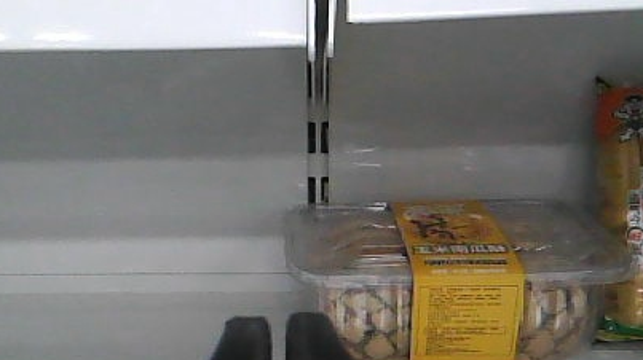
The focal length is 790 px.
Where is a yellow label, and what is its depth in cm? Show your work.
Location: (466, 266)
Edge pixels: (414, 292), (523, 280)
Span in the image = √((523 - 414)² + (292 - 280)²) = 110 px
Physical span ≈ 7.2 cm
Distance from the camera = focal length · physical span / span in the image = 790 · 7.2 / 110 = 51.7 cm
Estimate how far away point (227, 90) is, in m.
0.663
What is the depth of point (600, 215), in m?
0.628
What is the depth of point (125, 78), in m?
0.666
